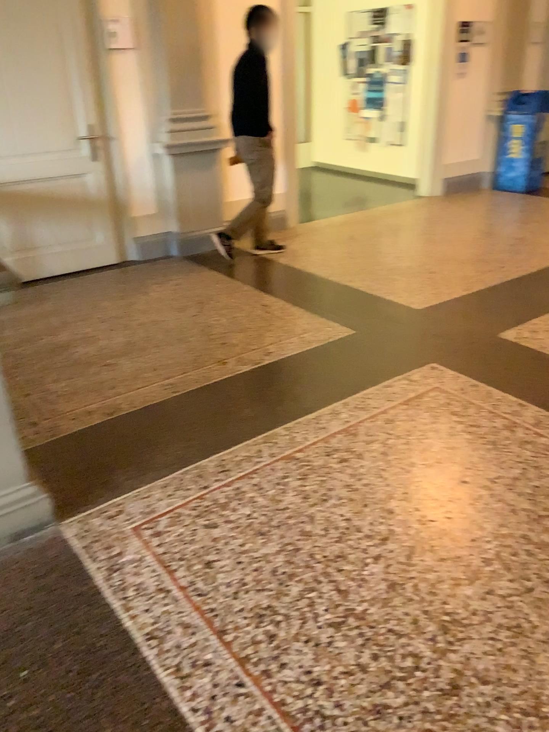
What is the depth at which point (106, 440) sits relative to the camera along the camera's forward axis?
8.61ft

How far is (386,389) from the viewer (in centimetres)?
294

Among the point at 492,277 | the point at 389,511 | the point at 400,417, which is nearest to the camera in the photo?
the point at 389,511

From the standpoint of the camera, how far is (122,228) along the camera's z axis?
4996mm

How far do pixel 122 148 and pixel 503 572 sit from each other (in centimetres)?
423

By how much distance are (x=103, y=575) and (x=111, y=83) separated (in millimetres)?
3902

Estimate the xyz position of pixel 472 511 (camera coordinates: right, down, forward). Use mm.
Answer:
(697, 540, 2135)

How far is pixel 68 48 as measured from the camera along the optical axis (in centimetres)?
426

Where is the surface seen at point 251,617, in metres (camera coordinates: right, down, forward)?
(-0.06, 0.75, 1.75)

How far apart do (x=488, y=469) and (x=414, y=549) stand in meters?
0.56

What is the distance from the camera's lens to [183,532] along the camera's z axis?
2.09 meters

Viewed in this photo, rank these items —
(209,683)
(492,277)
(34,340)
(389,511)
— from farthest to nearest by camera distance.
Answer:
(492,277) → (34,340) → (389,511) → (209,683)

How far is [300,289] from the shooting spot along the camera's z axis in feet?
14.2

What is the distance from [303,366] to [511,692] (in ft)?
6.27

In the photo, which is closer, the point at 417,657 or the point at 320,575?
the point at 417,657

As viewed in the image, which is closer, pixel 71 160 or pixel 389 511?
pixel 389 511

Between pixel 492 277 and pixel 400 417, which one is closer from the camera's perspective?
pixel 400 417

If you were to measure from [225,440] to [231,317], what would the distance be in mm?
1427

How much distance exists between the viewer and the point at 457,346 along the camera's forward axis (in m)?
3.36

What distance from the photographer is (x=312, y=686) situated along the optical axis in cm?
155

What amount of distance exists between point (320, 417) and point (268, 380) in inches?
17.6

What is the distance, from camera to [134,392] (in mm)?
3020

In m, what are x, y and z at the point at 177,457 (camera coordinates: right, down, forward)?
(-0.39, 0.41, 2.49)
